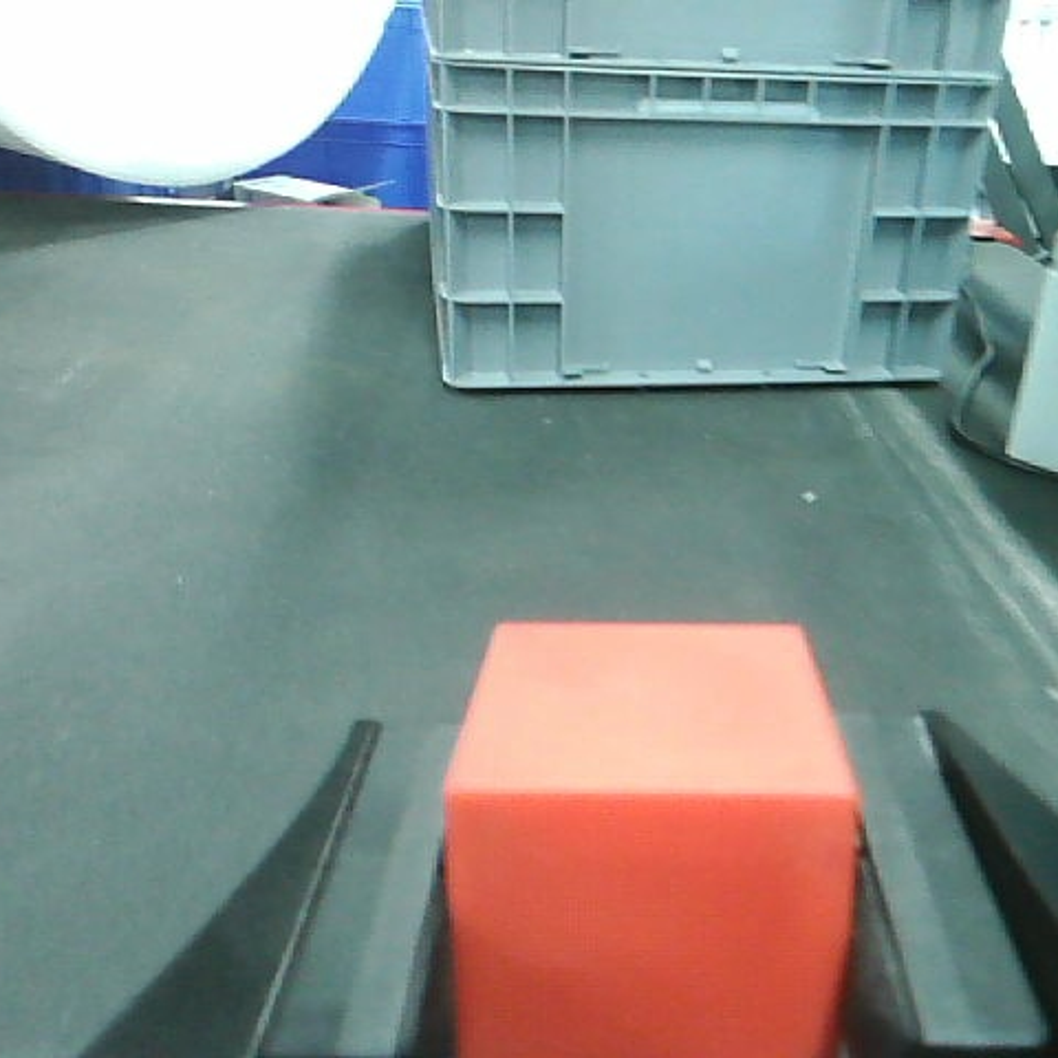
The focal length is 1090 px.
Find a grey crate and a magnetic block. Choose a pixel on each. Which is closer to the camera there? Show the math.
Grey crate: pixel (702, 199), depth ≈ 79.9 cm
Magnetic block: pixel (651, 847), depth ≈ 8.7 cm
Comparison: 8.7 < 79.9
Closer to the camera: magnetic block
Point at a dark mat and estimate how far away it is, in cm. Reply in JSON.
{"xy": [197, 508], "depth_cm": 64.5}
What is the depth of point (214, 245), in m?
1.13
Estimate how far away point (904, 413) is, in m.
0.83
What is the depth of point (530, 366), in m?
0.83
